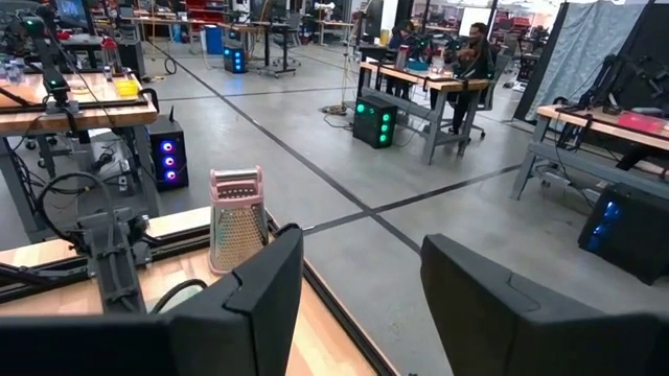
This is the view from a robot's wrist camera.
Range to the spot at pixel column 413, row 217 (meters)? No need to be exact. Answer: 2.67 meters
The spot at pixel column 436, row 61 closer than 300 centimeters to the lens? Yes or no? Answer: no
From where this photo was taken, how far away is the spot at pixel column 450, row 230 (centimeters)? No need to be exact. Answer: 256 centimeters
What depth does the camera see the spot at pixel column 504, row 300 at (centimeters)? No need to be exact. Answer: 6 centimeters
